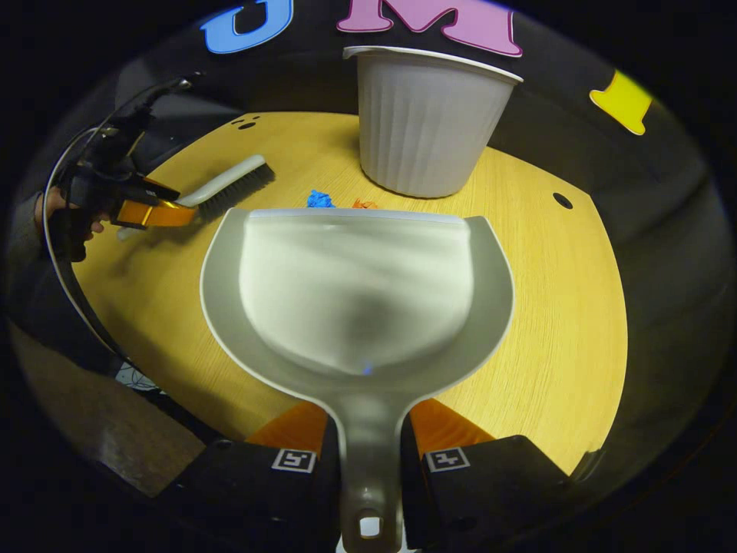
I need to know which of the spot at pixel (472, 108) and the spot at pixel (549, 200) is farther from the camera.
the spot at pixel (549, 200)
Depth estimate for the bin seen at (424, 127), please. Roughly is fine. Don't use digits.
twenty-three centimetres
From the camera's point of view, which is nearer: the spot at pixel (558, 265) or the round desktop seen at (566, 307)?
the round desktop seen at (566, 307)
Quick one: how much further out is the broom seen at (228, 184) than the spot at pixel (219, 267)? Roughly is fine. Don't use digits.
fourteen centimetres
